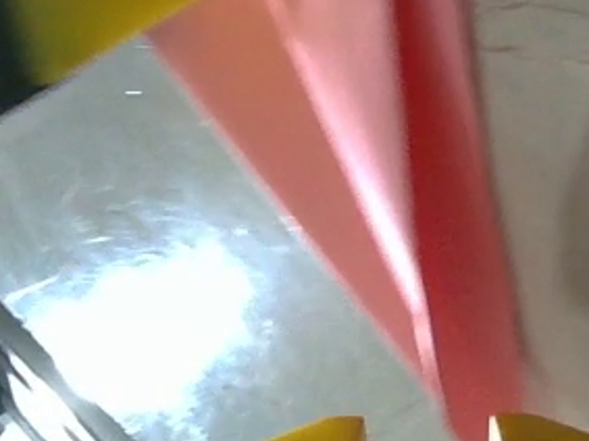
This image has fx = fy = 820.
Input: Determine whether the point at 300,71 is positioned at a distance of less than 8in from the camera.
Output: yes
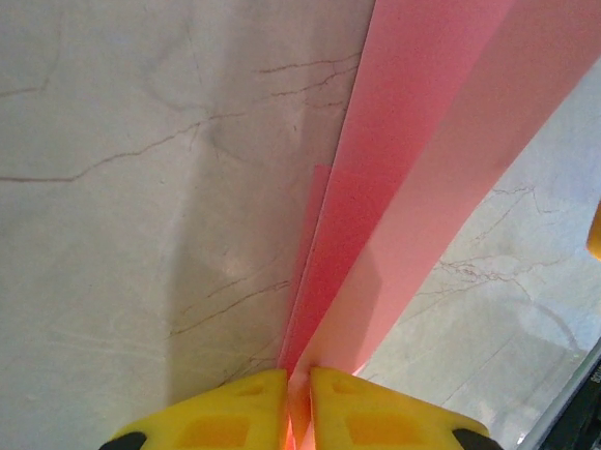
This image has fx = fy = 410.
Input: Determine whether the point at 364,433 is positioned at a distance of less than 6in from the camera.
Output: yes
